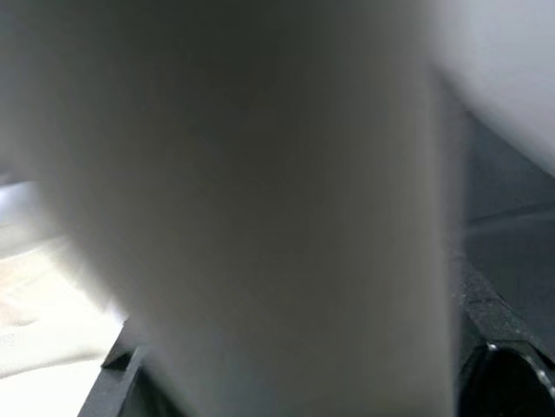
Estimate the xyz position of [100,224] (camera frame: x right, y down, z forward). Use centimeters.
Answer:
(-3.2, 0.3, 6.2)

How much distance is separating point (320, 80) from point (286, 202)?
0.060ft

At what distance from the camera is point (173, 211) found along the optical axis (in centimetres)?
6.7

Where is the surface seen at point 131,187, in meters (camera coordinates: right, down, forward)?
(-0.029, -0.004, 0.068)

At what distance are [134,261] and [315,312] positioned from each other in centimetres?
3.5

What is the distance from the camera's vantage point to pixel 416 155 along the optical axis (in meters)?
0.062

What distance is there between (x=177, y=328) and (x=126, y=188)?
0.029 meters

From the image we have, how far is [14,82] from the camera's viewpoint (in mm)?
63

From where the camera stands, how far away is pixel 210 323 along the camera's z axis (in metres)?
0.060

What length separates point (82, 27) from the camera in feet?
0.197

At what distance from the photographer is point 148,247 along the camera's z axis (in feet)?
0.223

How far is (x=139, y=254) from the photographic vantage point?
66 mm

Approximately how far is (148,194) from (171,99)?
0.061 ft

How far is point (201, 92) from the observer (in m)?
0.056

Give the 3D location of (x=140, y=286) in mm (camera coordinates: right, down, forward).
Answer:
(-25, 15, 64)

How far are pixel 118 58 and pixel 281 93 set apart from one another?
3.1 cm

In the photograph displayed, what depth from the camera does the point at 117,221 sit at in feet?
0.219

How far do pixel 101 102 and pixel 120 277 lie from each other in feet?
0.109
